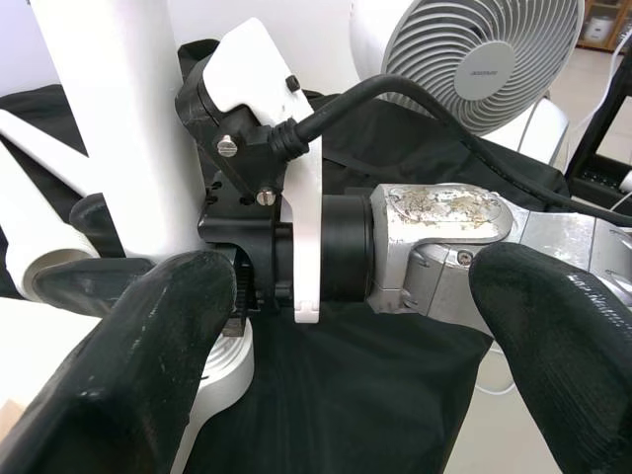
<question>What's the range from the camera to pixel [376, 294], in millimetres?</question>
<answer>171 mm.</answer>
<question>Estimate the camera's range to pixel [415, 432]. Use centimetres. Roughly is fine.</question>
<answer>23 cm.</answer>
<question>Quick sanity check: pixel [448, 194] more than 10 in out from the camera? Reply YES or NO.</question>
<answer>NO.</answer>
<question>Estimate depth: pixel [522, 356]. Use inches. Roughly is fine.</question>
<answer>3 in.</answer>
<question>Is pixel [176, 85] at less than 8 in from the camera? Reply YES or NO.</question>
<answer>YES.</answer>
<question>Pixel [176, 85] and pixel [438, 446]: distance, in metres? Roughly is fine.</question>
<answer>0.23 m.</answer>
